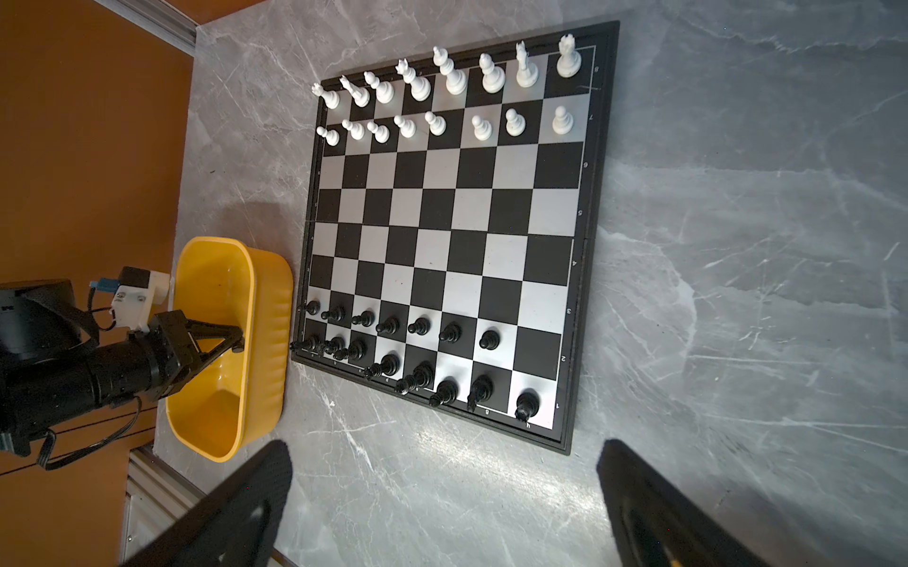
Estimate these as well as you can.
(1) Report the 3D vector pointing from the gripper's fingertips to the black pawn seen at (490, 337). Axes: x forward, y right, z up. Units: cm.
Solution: (17.4, 4.0, 0.1)
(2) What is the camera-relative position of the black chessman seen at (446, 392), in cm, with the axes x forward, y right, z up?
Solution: (28.3, 0.2, -9.8)
